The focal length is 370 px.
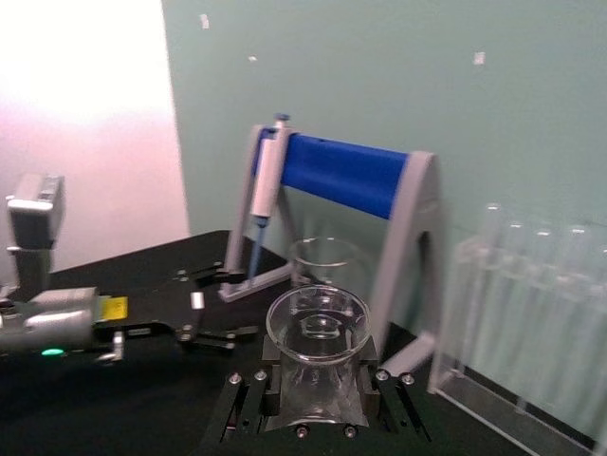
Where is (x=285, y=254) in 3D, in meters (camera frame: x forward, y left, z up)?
(0.744, 0.032, -0.052)

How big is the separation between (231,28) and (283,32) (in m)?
0.16

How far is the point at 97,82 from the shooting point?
85.5 centimetres

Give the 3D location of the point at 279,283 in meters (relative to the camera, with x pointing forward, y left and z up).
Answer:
(0.652, 0.038, -0.096)

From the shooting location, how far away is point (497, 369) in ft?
1.42

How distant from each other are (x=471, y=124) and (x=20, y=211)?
405 millimetres

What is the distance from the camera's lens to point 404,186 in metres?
0.35

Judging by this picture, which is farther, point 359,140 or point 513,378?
point 359,140

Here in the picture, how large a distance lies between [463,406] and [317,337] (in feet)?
1.07

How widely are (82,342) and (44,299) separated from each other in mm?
50

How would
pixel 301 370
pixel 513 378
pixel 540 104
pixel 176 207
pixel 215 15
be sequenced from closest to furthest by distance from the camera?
pixel 301 370 < pixel 540 104 < pixel 513 378 < pixel 215 15 < pixel 176 207

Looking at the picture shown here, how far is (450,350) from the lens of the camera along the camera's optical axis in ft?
1.37

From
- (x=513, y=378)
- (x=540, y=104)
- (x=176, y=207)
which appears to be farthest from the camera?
(x=176, y=207)

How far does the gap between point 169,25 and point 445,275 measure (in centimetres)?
84.8

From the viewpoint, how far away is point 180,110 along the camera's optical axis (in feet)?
3.13

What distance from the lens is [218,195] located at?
2.963 feet

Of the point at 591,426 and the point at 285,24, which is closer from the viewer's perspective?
the point at 591,426

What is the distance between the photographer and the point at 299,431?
103 mm

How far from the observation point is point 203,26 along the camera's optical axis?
2.541 ft

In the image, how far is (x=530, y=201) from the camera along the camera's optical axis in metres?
0.37

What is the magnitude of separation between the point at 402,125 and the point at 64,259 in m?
0.90

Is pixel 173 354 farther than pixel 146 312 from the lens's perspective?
Yes

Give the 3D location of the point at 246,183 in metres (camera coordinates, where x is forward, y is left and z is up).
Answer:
(0.537, 0.079, 0.064)
